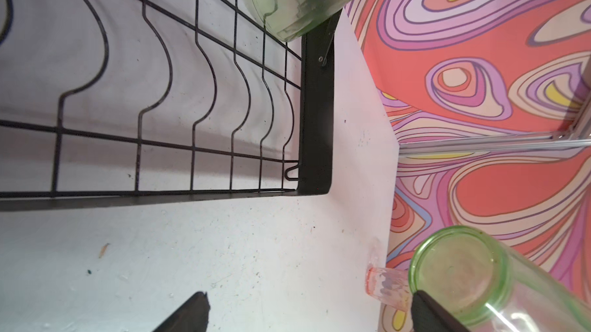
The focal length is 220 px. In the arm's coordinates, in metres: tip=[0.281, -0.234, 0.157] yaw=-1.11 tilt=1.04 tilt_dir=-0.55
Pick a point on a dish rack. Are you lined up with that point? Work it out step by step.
Dish rack: at (103, 157)
Spot straight below the gripper: (157, 249)
Offset right in the image ≈ -0.037 m
Offset up in the image ≈ 0.065 m
Image right, in the arm's axes = (cos(yaw), sin(yaw)) = (cos(-1.11), sin(-1.11)) = (0.445, -0.896)
Image up, in the arm's axes = (-sin(yaw), cos(yaw)) = (0.896, 0.445)
Move = offset right × image right + offset up × image up = -0.037 × (0.445, -0.896) + 0.065 × (0.896, 0.445) = (0.042, 0.062) m
Goal = tip + move = (0.281, -0.234) + (0.042, 0.062) = (0.323, -0.172) m
Length of the move = √(0.042² + 0.062²) = 0.075 m
Lined up (within 0.02 m)? 0.075 ≥ 0.02, so no
